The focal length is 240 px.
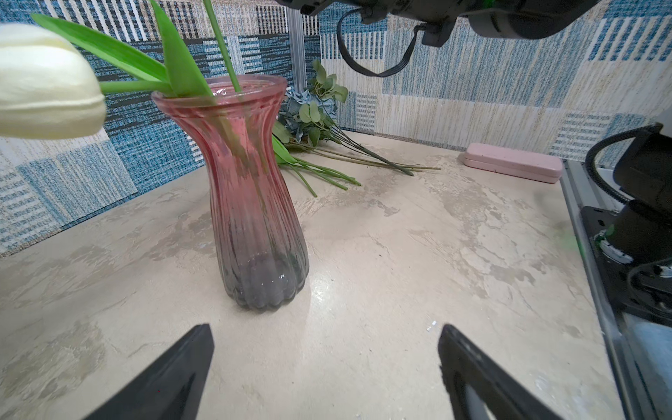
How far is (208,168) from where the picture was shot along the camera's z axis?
0.20 metres

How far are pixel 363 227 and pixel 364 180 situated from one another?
14.4 centimetres

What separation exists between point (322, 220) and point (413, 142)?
0.46 metres

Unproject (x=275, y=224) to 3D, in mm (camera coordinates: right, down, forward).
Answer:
(-46, 19, 228)

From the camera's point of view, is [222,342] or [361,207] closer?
[222,342]

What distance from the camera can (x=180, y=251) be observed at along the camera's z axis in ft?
1.17

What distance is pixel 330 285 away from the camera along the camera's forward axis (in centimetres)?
29.5

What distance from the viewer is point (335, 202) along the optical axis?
441 millimetres

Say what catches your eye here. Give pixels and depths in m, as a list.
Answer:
- vase [250,189]: 0.204 m
- case [513,167]: 0.480 m

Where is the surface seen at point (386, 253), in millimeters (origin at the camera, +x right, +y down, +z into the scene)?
(91, 67, 336)

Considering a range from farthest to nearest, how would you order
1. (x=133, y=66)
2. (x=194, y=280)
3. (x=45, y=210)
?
(x=45, y=210), (x=194, y=280), (x=133, y=66)

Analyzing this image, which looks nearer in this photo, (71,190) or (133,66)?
(133,66)

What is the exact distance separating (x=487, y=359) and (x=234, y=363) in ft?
0.76

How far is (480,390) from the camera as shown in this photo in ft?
0.24

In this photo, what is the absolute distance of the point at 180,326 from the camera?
0.860 ft

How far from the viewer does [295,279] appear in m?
0.27

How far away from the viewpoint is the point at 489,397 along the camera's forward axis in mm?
70

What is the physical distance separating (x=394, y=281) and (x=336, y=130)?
44.3 centimetres
